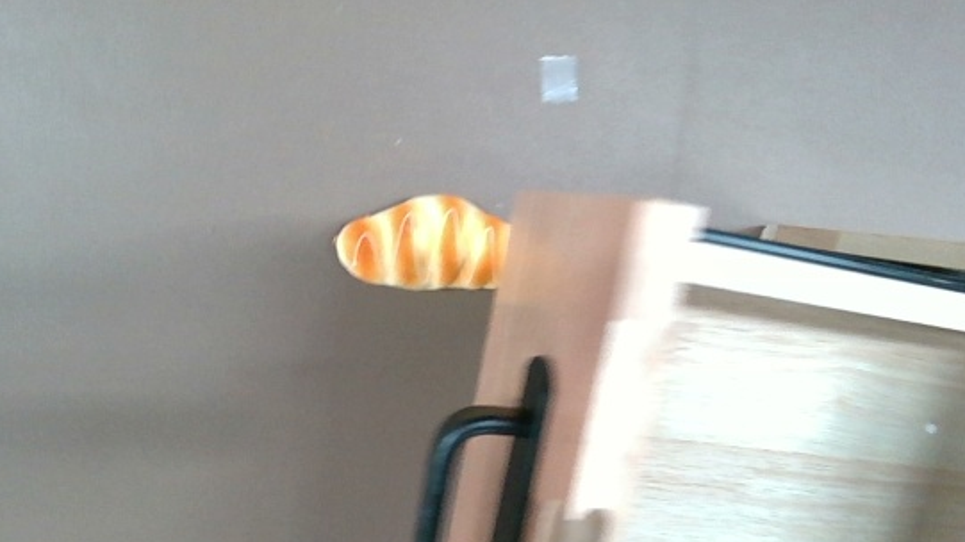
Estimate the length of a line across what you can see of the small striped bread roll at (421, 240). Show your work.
Real span ≈ 6.0 cm
Endpoints: (421, 197), (421, 289)
Span in the image = 289 − 197 = 92 px
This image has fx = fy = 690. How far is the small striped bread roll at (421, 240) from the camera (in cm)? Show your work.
Distance from the camera = focal length × real span ÷ span in the image = 690 × 6.0 ÷ 92 = 45.0 cm
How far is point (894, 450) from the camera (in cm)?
33.0
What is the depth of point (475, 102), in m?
0.47
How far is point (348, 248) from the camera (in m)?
0.45
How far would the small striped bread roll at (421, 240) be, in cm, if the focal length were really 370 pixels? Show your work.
Distance from the camera = focal length × real span ÷ span in the image = 370 × 6.0 ÷ 92 = 24.1 cm
